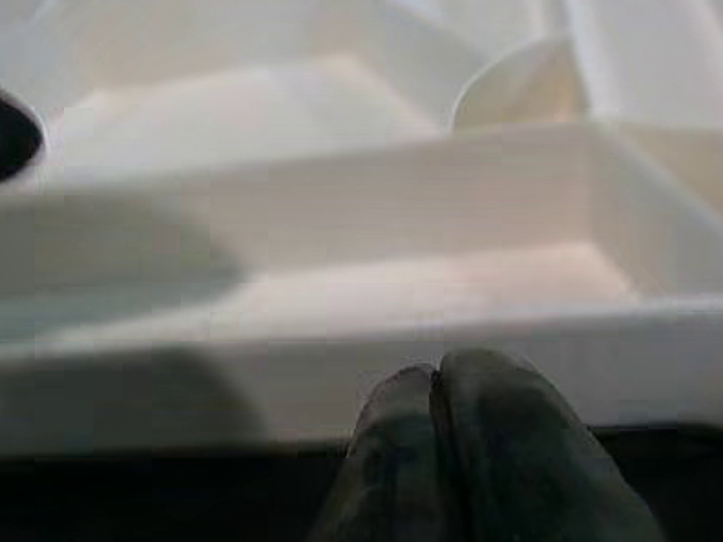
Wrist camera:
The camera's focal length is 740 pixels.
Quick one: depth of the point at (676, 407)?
It's roughly 10.5 cm from the lens.

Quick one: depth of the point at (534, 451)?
It's roughly 6.2 cm from the lens.

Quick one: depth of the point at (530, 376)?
It's roughly 7.7 cm from the lens.

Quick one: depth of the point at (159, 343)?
It's roughly 11.7 cm from the lens.

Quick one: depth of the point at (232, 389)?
It's roughly 11.6 cm from the lens.

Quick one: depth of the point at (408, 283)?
It's roughly 14.5 cm from the lens.

